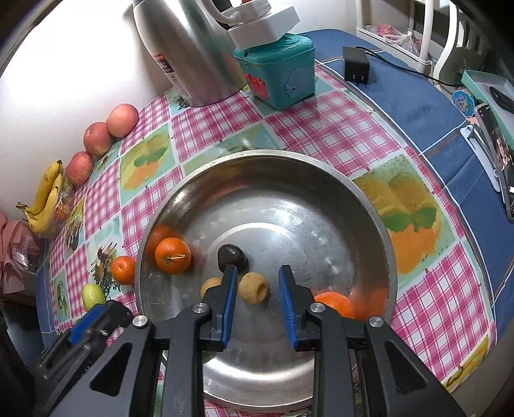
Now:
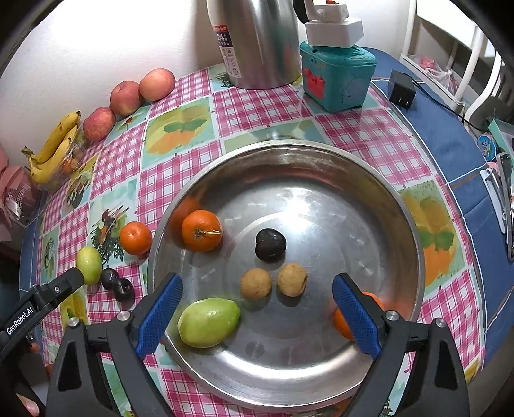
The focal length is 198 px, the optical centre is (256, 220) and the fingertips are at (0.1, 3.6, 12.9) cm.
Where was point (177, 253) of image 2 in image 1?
[158, 279]
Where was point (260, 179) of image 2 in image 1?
[218, 197]
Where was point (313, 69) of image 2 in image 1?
[250, 72]
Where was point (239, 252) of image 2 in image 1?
[209, 269]
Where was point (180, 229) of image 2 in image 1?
[154, 258]
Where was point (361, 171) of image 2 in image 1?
[309, 168]
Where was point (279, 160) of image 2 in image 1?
[229, 175]
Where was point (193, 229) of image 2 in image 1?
[162, 257]
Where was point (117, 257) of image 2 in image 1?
[116, 288]
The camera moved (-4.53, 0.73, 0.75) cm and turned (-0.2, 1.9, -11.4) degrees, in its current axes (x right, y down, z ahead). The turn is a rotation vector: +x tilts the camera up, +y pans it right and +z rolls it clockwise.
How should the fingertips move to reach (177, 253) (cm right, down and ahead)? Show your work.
Match in image 1: (158, 279)
Lens distortion: too large to triangulate
Depth by eye ≈ 17.0 cm
Right of the camera ≈ -7.2 cm
Down from the camera ≈ 3.0 cm
Offset = (right, down, depth) - fingertips = (-7.2, 3.0, 17.0) - (0.1, 3.6, 12.9) = (-7.3, -0.6, 4.1) cm
Would closing now pinch that exact spot? no
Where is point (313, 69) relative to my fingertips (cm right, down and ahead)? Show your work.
Match in image 1: (250, 72)
Lens distortion: too large to triangulate
Depth by eye ≈ 17.8 cm
Right of the camera ≈ 6.8 cm
Down from the camera ≈ -18.2 cm
Offset = (right, down, depth) - fingertips = (6.8, -18.2, 17.8) - (0.1, 3.6, 12.9) = (6.7, -21.8, 4.9) cm
Would closing now pinch that exact spot? no
